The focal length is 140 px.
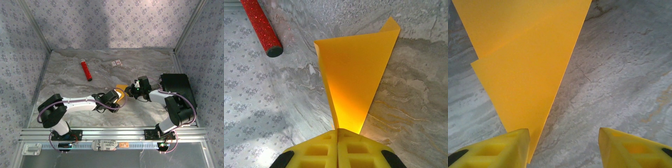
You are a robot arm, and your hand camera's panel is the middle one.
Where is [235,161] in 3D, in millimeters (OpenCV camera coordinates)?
(-452, 346, 608)

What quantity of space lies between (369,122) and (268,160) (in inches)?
28.79

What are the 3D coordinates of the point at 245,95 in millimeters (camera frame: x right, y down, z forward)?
(-434, 55, 643)

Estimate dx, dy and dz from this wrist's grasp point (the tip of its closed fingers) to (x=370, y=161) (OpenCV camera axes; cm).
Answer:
(1.4, -0.2, -3.5)

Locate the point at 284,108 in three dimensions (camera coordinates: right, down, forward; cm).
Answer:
(-22.5, 10.3, 58.8)

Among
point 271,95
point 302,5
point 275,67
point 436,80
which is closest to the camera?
point 436,80

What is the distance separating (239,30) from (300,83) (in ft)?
1.910

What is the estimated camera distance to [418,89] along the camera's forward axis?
9.1cm

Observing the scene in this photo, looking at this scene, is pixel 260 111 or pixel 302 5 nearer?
pixel 302 5

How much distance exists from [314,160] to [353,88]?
0.072 meters

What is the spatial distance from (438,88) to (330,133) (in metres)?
0.070

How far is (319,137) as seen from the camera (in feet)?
0.260

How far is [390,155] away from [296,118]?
0.429 m

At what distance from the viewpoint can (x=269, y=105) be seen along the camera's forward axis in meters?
0.695

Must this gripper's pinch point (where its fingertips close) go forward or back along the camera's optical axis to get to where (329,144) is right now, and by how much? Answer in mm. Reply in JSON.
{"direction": "back", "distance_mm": 23}

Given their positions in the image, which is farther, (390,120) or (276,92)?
(276,92)

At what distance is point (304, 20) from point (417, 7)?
0.155m

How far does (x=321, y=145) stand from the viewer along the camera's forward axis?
2.79 inches

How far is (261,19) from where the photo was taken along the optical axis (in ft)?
1.058

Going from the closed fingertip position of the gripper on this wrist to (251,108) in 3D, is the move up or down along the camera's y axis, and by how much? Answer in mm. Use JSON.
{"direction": "down", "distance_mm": 79}

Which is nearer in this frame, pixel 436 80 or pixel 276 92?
pixel 436 80

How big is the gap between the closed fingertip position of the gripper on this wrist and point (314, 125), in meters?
0.229

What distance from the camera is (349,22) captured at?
124 mm

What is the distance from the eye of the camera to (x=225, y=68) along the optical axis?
0.610m

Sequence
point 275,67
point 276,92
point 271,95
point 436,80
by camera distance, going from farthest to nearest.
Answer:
point 271,95
point 276,92
point 275,67
point 436,80

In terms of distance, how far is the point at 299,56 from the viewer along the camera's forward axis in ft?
0.822

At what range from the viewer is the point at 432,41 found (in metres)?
0.076
